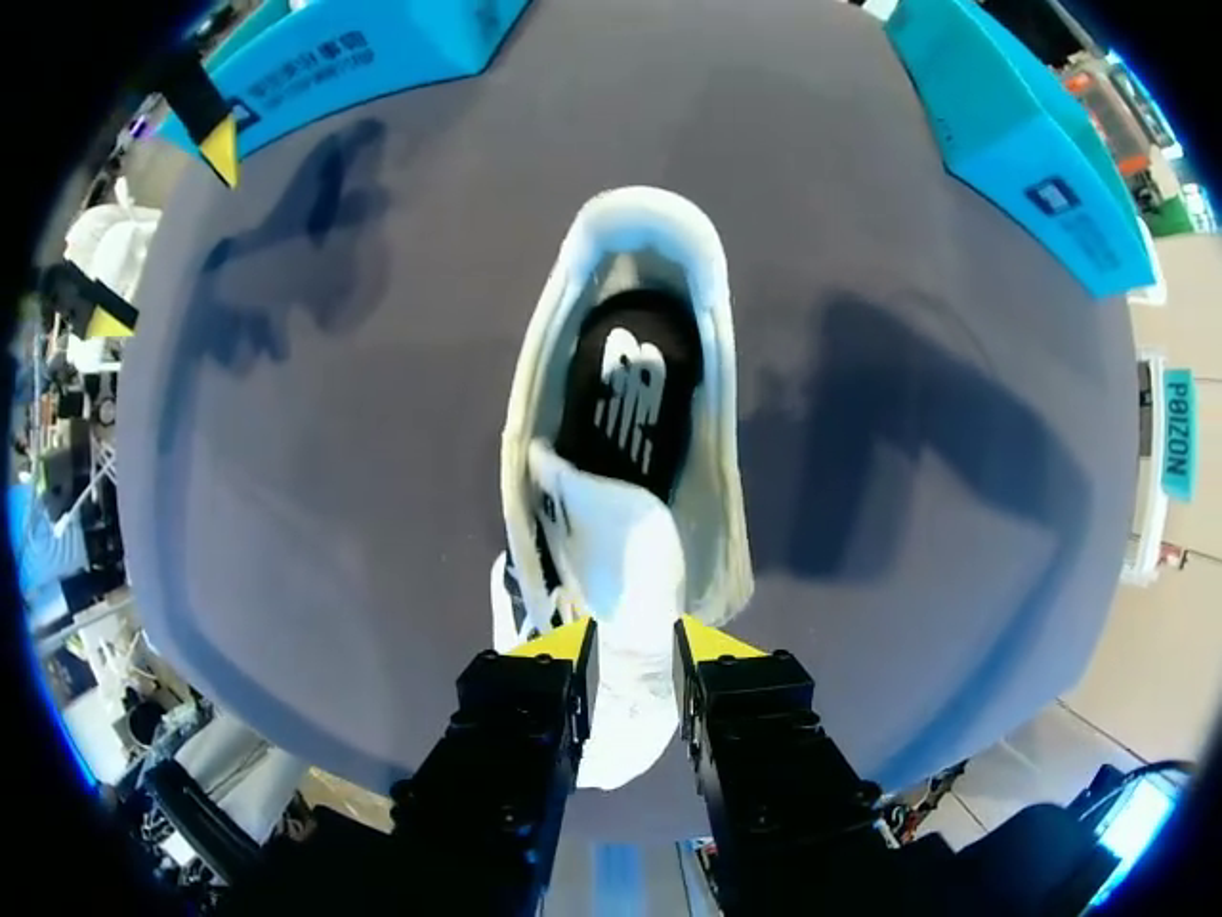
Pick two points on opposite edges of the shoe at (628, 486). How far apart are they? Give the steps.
Real size ~ 7.3 cm
Opposite edges: (502, 496), (738, 479)
Apparent size = sqrt((738 - 502)**2 + (496 - 479)**2) = 237 px
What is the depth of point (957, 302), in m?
0.218
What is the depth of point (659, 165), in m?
0.197
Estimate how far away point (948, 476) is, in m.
0.230
